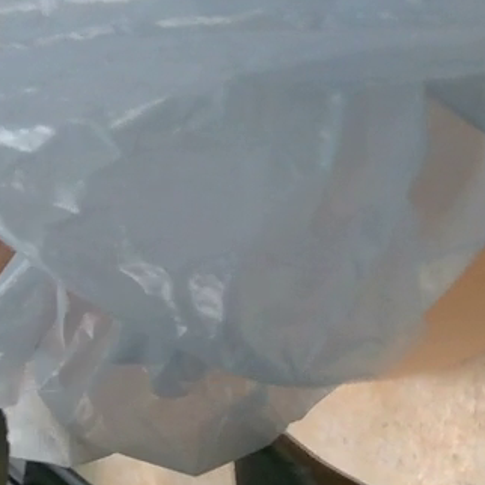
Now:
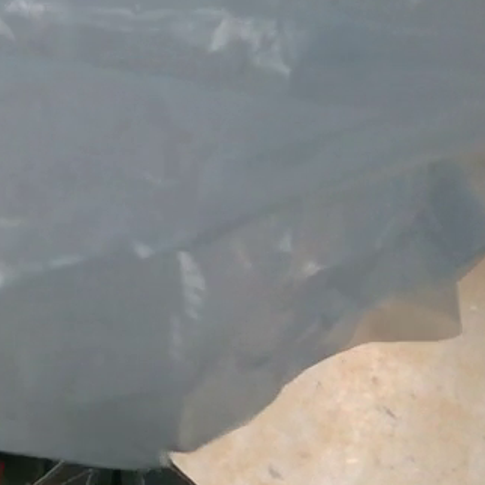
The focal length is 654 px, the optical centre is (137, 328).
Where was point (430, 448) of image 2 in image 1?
out of view
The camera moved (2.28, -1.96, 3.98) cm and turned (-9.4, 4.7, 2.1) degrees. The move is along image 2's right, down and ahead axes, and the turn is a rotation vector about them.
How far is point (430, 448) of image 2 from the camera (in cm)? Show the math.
In image 1: out of view, so can't triangulate
Depth by eye ≈ 28.0 cm
